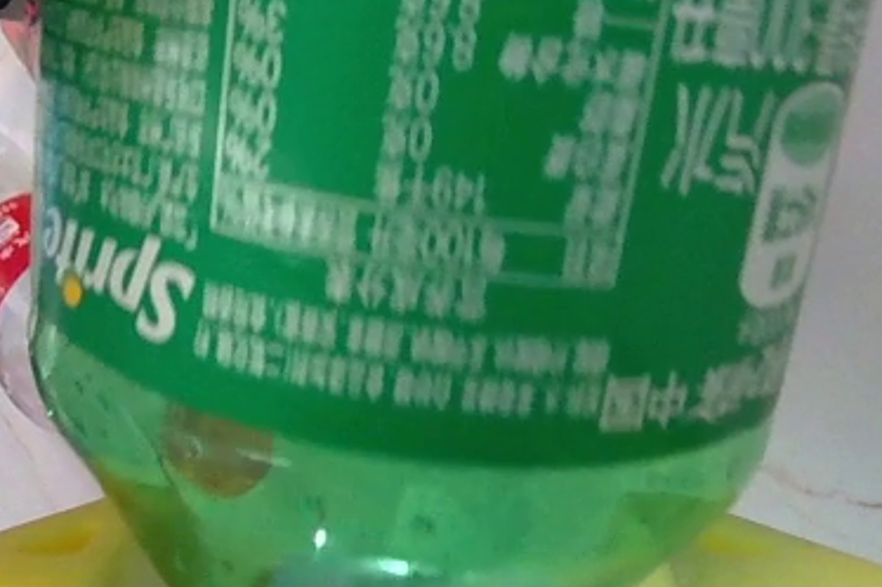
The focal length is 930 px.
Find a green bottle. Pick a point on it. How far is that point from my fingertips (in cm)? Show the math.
Where the fingertips would meet: at (395, 543), depth: about 9.4 cm
Green bottle: at (437, 152), depth: about 5.3 cm
Forward = object depth - fingertip depth = 5.3 - 9.4 = -4.1 cm
Right of the fingertips: about 0.2 cm
Down from the fingertips: about -3.7 cm
Straight-line distance = sqrt(forward^2 + right^2 + down^2) = sqrt((-4.1)^2 + 0.2^2 + (-3.7)^2) = 5.5 cm
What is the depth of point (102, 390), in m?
0.07
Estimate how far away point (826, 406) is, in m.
0.18
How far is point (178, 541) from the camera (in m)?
0.07
